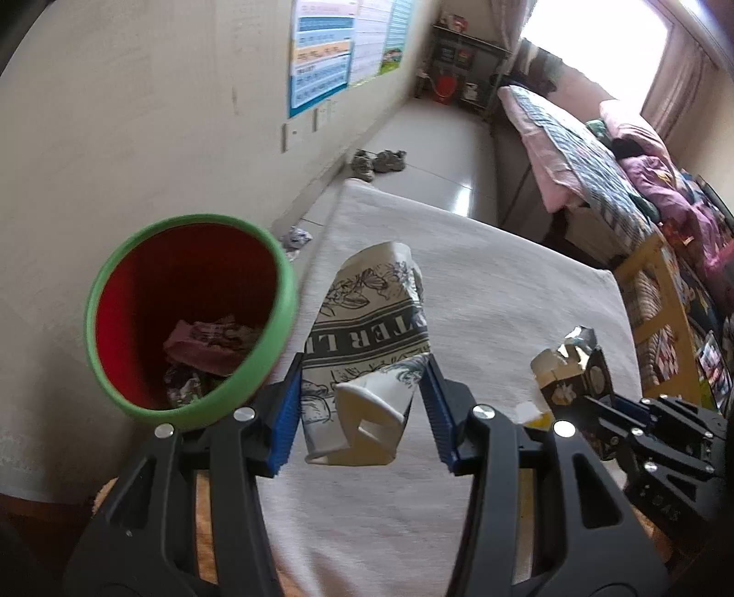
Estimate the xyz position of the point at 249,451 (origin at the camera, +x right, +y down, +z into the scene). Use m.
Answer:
(-0.031, 0.044, 0.062)

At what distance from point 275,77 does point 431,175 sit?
0.942 meters

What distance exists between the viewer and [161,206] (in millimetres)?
373

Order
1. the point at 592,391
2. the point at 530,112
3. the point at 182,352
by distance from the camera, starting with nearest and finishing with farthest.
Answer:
1. the point at 592,391
2. the point at 182,352
3. the point at 530,112

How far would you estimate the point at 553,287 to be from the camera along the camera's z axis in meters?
0.346

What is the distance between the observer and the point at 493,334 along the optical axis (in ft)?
0.949

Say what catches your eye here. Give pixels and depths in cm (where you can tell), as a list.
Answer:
- crushed printed paper cup (372,331): 10.7 cm
- beige wall (138,138)
- bed (574,147): 70.3 cm

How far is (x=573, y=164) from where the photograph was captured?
575 mm

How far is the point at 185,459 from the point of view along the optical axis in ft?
0.189

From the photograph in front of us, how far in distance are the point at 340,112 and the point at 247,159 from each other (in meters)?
0.530

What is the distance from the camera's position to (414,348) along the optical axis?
102 mm

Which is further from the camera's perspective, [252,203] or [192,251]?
[252,203]

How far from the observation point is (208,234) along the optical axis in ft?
0.996

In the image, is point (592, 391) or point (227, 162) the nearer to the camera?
point (592, 391)

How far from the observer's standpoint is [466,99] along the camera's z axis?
1997 mm

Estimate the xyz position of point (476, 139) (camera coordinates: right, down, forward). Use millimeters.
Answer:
(776, -1047, 1667)

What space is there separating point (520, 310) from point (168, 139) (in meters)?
0.571

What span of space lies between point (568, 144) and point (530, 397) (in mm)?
932
